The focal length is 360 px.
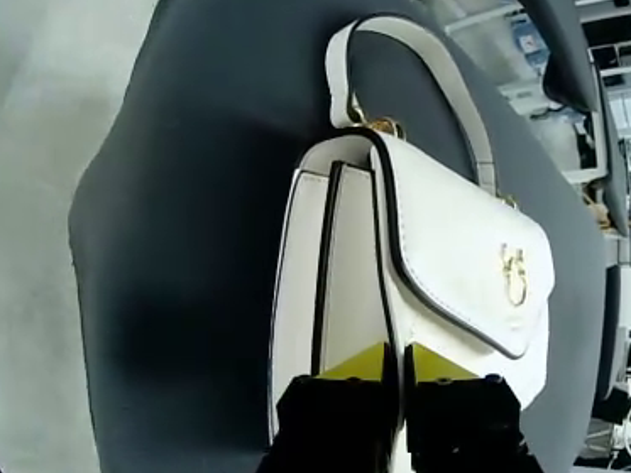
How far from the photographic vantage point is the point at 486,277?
13.7 centimetres

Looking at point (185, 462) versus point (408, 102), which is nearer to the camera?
point (185, 462)

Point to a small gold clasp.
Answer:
[510, 271]

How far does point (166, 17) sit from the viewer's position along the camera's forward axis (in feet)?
0.396

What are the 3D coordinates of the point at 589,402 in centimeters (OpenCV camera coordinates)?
(72.5, 49.0, 70.0)

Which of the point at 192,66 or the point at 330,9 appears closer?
the point at 192,66

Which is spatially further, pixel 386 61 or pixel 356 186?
pixel 386 61

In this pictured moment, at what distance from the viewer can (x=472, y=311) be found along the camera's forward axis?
12.6cm

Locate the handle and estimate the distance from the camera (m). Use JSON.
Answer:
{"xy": [398, 73], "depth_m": 0.208}

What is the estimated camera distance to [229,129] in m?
0.140

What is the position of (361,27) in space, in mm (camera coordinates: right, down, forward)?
(21, -119, 179)

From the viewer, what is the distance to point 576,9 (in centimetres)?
96.9

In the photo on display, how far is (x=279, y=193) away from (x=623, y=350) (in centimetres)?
234.3

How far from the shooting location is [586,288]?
58.5 cm

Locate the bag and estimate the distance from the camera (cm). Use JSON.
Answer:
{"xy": [450, 274], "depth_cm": 12.0}

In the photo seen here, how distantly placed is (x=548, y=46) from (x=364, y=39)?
915 millimetres

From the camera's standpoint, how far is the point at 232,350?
139mm

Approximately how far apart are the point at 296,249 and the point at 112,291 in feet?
0.248

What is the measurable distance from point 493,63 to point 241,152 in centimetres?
266.7

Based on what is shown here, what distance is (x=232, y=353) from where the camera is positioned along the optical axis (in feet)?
0.455
